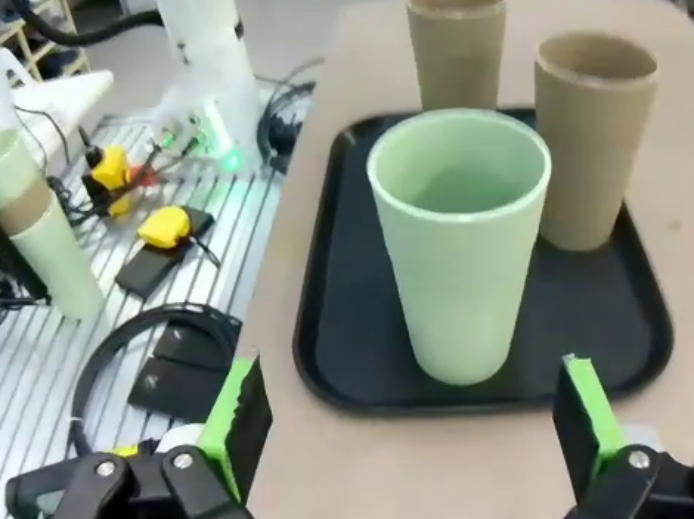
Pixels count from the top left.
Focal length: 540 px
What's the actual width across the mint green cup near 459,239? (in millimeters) Best guess: 74 mm.
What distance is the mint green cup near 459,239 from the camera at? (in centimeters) It's roughly 22.9 cm from the lens.
